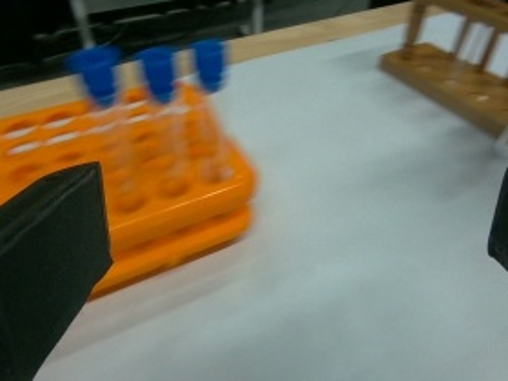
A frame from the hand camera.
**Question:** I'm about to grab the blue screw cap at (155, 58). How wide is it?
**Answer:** 0.4 in.

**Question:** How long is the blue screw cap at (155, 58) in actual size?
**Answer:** 0.9 in.

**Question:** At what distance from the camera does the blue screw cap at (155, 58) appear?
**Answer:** 6.1 in.

